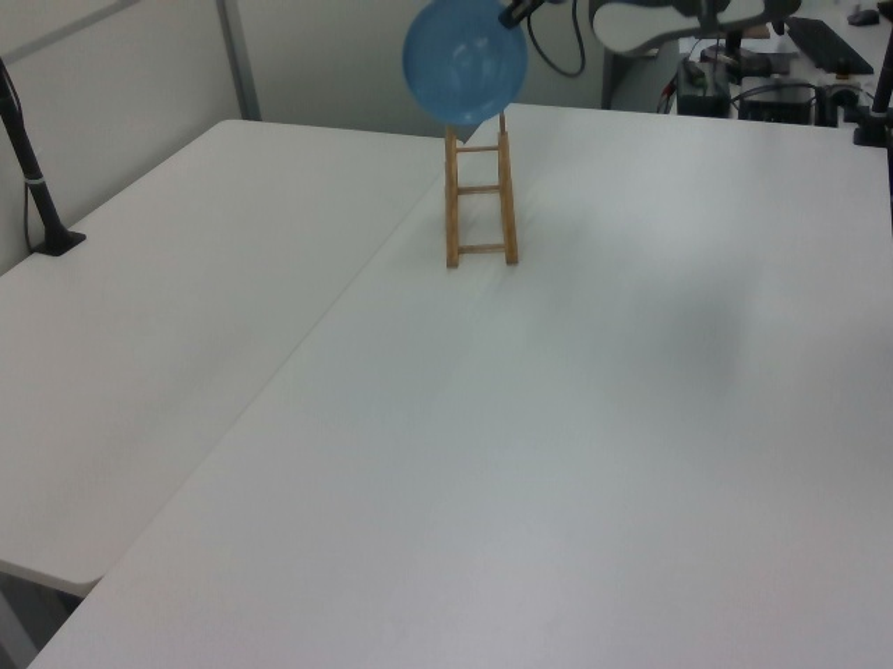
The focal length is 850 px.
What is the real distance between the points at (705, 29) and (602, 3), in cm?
13.1
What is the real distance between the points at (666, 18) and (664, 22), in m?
0.006
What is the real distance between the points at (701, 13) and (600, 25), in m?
0.127
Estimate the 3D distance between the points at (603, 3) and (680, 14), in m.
0.097
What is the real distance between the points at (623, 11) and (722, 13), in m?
0.118
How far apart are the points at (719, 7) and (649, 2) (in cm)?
8.4
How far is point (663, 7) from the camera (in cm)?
100.7
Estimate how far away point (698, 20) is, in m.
0.997
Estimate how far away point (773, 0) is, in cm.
94.1
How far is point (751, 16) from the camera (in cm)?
96.6
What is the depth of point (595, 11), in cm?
106.1
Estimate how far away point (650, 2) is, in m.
1.012
